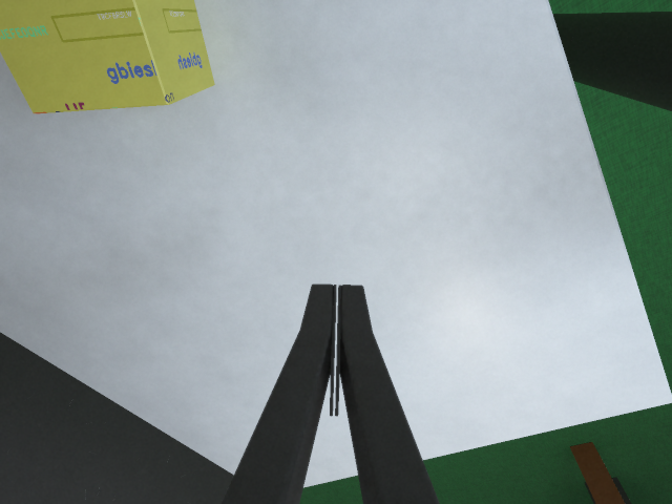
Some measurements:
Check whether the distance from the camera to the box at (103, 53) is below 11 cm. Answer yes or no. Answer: no
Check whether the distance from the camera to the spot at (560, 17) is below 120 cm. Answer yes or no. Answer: yes
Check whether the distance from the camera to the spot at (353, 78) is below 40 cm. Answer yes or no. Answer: yes
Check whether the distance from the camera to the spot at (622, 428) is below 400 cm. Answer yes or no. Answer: yes
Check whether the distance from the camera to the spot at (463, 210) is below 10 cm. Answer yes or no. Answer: no
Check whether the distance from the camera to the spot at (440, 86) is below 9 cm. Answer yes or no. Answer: no
